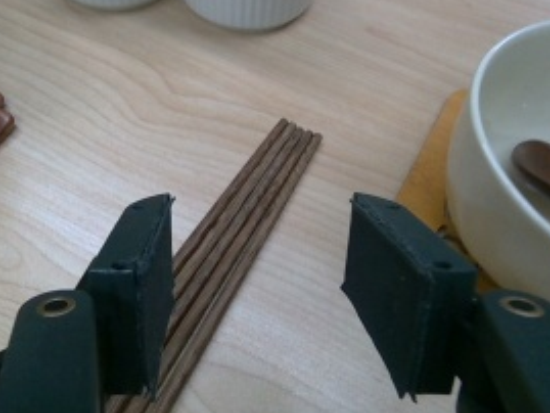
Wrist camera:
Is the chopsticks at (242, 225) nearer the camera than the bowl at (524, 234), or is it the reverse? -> the bowl
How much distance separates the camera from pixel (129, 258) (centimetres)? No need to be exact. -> about 7 centimetres
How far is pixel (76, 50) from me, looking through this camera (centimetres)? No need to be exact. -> about 25 centimetres
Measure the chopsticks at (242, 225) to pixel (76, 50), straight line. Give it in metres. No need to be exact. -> about 0.15 metres
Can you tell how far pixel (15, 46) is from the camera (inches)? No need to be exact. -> about 10 inches
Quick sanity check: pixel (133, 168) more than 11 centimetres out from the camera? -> yep
